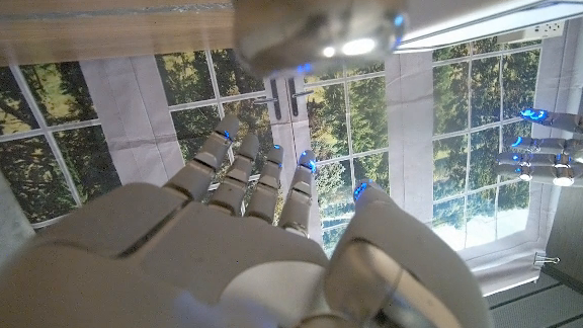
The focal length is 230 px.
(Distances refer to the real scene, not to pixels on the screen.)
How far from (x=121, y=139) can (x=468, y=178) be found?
39.74 inches

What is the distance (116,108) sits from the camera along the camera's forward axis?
516 mm

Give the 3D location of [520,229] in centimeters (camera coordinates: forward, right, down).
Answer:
(84.0, 85.3, 22.5)

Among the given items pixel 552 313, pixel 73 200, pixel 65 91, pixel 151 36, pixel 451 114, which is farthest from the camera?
pixel 552 313

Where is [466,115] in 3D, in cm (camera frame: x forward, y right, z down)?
(69.5, 53.6, -13.6)

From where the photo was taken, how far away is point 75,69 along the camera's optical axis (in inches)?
19.12

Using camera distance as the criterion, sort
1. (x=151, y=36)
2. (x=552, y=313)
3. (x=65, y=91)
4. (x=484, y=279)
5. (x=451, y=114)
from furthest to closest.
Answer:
(x=552, y=313) → (x=484, y=279) → (x=451, y=114) → (x=65, y=91) → (x=151, y=36)

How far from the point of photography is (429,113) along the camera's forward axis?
2.198ft

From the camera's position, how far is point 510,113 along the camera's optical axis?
0.728 metres

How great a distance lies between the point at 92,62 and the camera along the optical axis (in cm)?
48.7

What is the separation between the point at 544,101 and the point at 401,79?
21.01 inches

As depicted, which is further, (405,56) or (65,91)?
(405,56)

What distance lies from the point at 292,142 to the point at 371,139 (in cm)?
23.5

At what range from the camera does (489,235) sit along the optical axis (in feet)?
2.685

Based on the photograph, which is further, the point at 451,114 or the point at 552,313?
the point at 552,313

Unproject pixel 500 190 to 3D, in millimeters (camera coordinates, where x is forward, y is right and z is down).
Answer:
(783, 725, 86)

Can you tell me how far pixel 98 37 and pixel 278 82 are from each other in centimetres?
34.4

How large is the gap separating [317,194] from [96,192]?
1.843 ft

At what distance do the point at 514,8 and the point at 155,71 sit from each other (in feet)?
1.945

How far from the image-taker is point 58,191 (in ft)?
1.776

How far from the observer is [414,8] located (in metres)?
0.130

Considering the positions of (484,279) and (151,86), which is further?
(484,279)

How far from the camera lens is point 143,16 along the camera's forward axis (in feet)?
0.926
